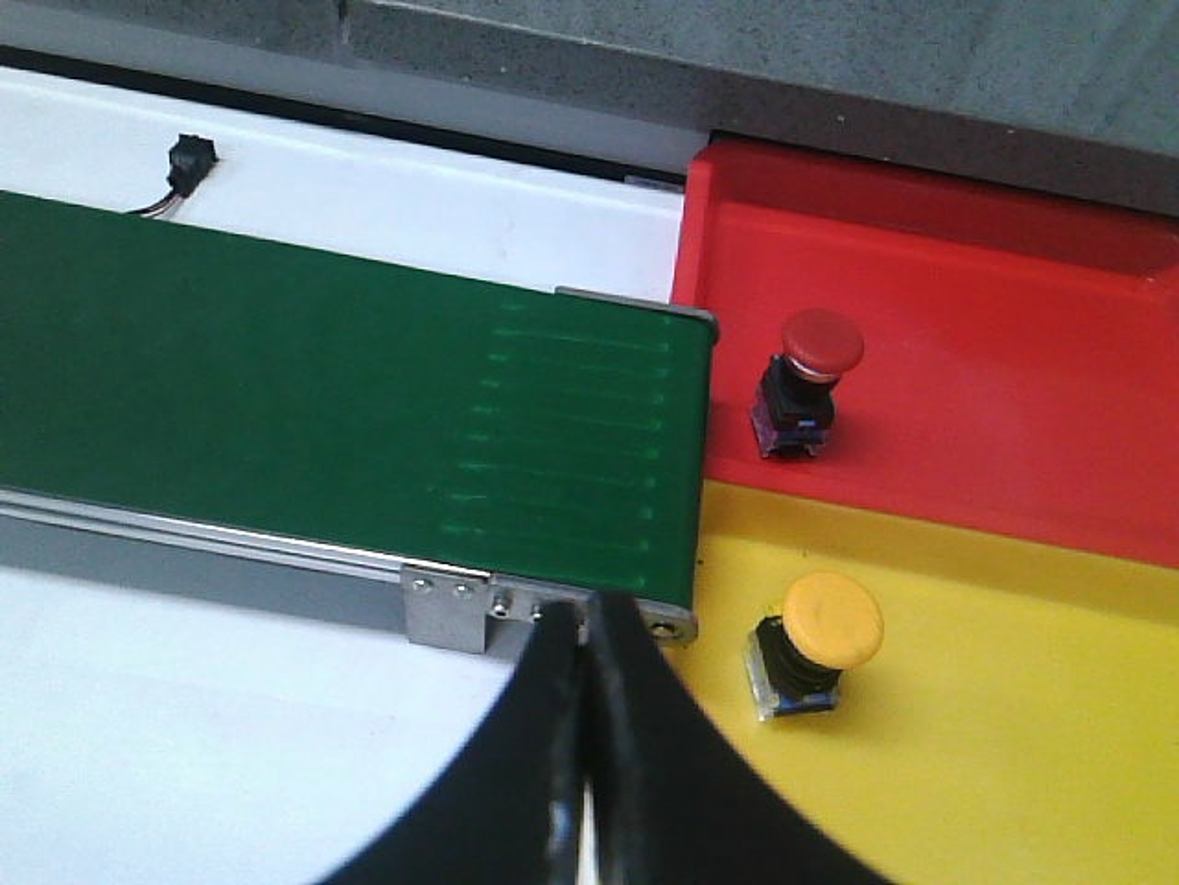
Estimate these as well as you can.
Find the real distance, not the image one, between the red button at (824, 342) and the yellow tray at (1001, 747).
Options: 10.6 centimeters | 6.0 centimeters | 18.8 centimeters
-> 18.8 centimeters
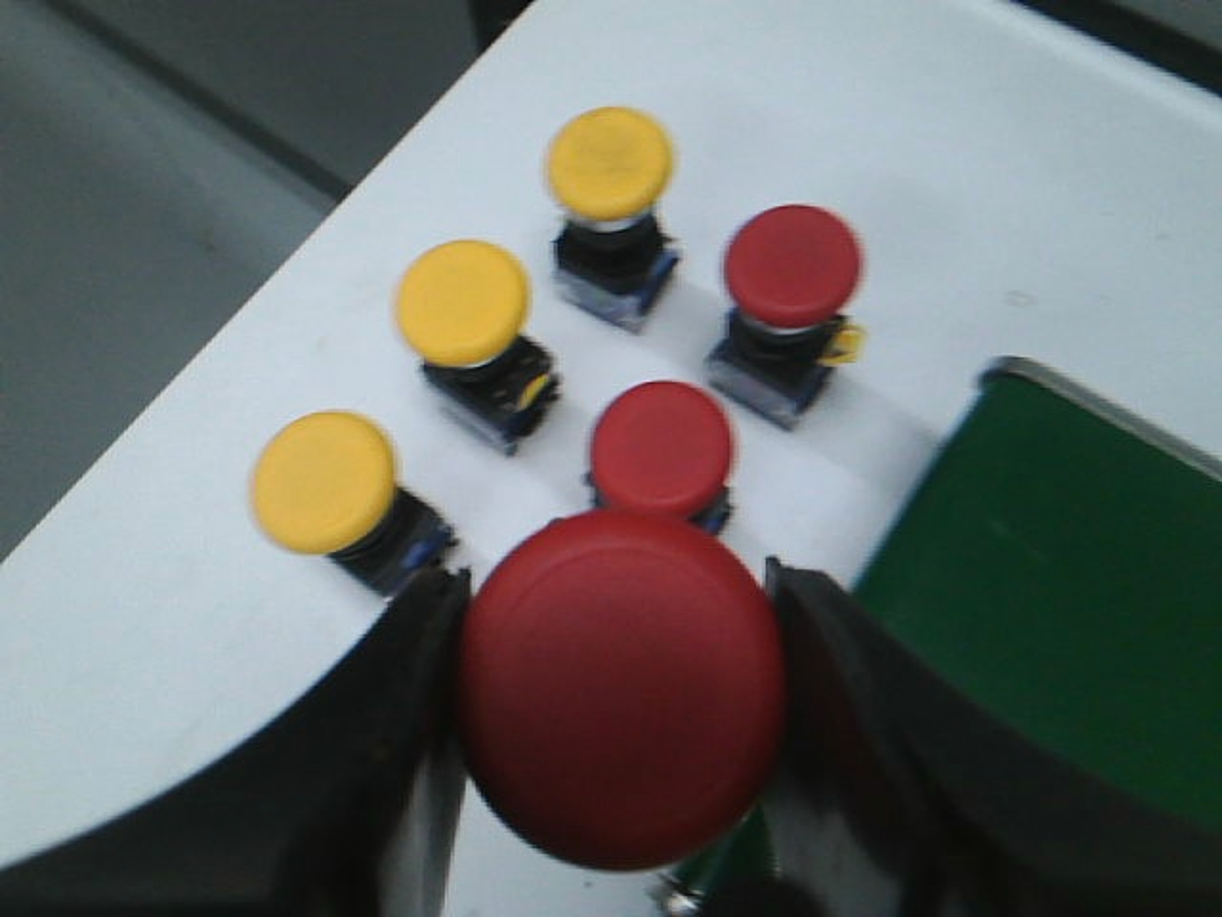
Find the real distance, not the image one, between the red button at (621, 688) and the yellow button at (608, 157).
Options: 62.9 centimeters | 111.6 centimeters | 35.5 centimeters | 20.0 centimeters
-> 20.0 centimeters
